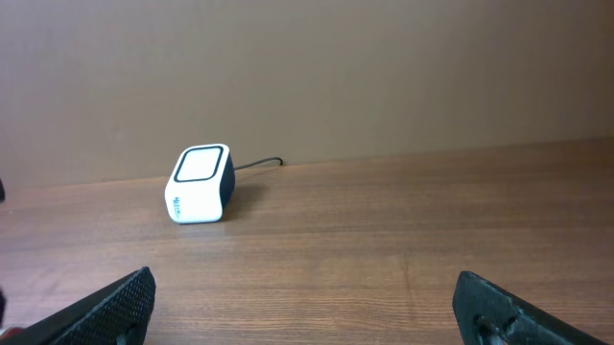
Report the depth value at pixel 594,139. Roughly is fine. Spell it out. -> Five hundred seventy-three millimetres
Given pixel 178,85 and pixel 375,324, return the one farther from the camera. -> Pixel 178,85
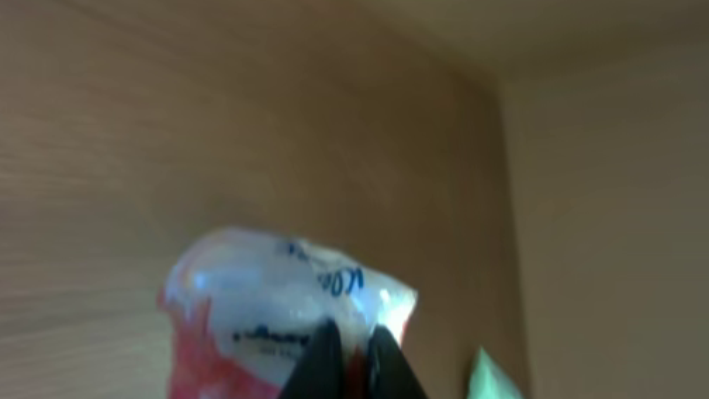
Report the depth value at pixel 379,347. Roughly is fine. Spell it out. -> Eighty-one millimetres
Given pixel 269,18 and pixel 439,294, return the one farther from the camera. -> Pixel 439,294
